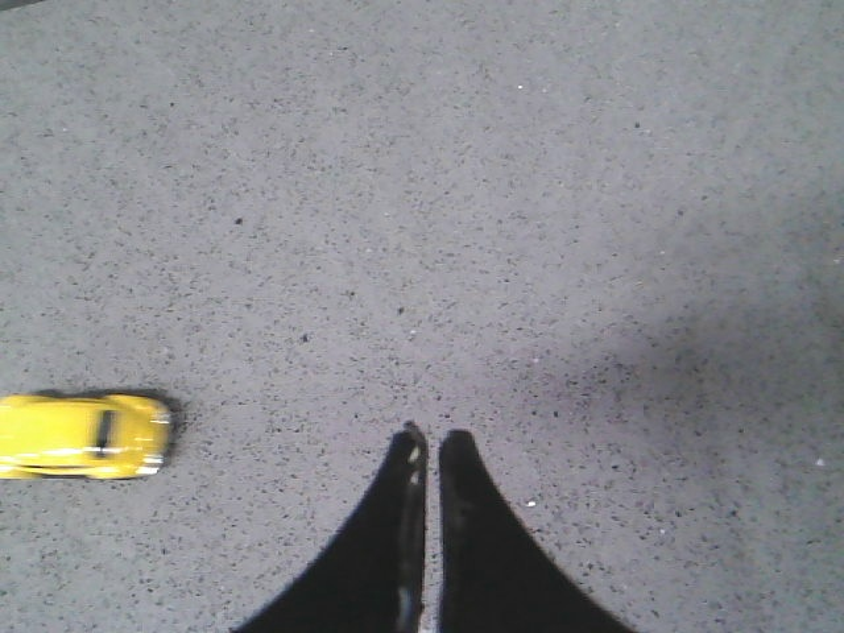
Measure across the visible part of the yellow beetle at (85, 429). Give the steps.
Real size ≈ 4.3 cm
Opposite edges: (85, 398), (85, 476)
Apparent size = 476 − 398 = 78 px
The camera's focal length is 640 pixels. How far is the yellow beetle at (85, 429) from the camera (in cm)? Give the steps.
Distance from the camera = focal length × real size / apparent size = 640 × 4.3 / 78 = 35.3 cm
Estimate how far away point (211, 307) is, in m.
0.404
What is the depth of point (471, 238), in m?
0.392
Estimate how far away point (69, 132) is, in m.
0.461
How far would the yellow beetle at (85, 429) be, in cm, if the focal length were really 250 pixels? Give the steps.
Distance from the camera = focal length × real size / apparent size = 250 × 4.3 / 78 = 13.8 cm
